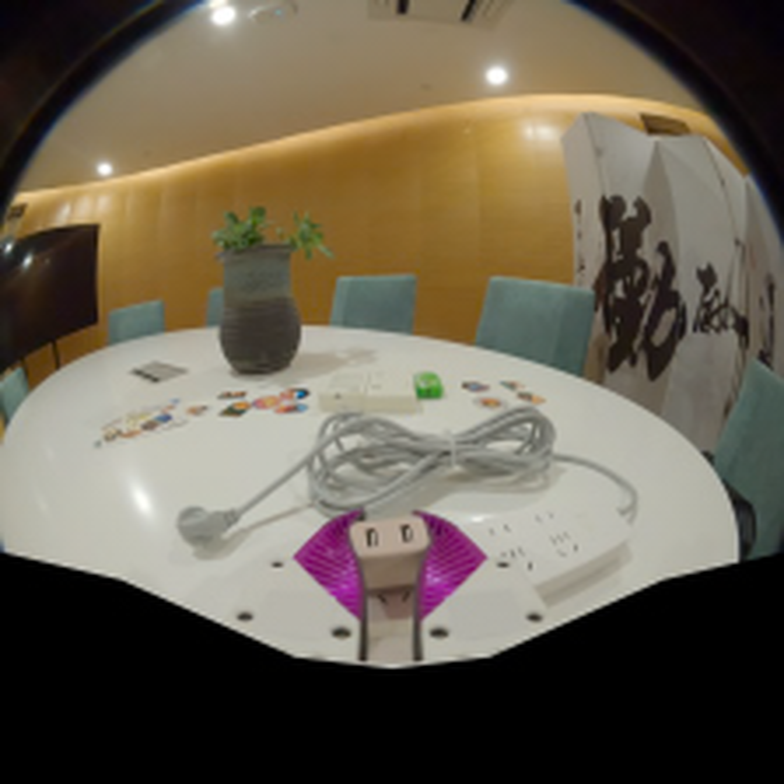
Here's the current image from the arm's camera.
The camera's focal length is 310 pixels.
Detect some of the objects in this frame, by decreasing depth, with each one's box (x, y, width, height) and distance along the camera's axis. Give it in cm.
- teal chair: [206, 287, 18, 39]; 167.5 cm
- teal chair: [329, 276, 87, 56]; 156.8 cm
- teal chair: [476, 276, 119, 98]; 104.0 cm
- gray notebook: [133, 360, 53, 22]; 67.8 cm
- gray plant pot: [217, 245, 84, 129]; 58.4 cm
- green plant: [210, 206, 122, 53]; 51.0 cm
- white power strip: [318, 371, 102, 42]; 47.5 cm
- white power strip: [466, 508, 164, 87]; 17.3 cm

